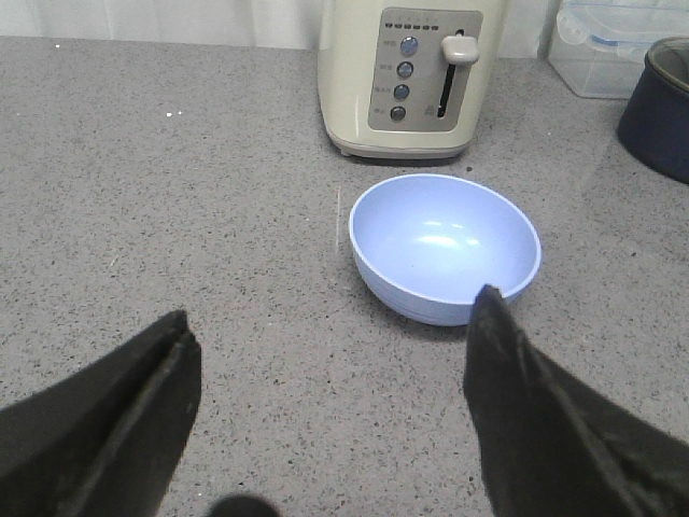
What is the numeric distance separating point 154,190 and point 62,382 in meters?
0.412

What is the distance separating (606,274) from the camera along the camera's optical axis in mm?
427

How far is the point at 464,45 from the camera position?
0.415 m

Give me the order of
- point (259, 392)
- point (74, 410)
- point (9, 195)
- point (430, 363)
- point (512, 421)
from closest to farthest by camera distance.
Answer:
point (74, 410) → point (512, 421) → point (259, 392) → point (430, 363) → point (9, 195)

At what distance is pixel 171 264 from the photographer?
0.402m

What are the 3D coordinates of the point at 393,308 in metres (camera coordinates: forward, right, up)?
(0.354, 0.032, -0.050)

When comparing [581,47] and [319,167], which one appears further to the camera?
[581,47]

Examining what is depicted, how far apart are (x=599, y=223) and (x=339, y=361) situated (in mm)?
278

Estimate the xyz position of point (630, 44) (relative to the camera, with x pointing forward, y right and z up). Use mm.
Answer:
(603, 323, 215)

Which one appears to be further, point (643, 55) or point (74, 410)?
point (643, 55)

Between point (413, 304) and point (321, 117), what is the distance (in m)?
0.309

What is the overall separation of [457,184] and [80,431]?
37.1 centimetres

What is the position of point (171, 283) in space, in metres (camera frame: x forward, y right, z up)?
(0.388, -0.127, -0.036)

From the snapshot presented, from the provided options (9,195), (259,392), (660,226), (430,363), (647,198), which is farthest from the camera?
(647,198)

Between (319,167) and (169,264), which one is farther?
(319,167)

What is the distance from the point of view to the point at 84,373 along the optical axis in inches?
3.25

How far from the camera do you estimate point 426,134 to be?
1.600ft

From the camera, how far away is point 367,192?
1.290ft

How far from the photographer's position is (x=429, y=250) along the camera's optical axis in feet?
1.365

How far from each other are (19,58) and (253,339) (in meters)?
0.506

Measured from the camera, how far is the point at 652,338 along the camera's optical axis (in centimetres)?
38.1

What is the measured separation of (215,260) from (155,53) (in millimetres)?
381

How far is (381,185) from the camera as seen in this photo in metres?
0.402
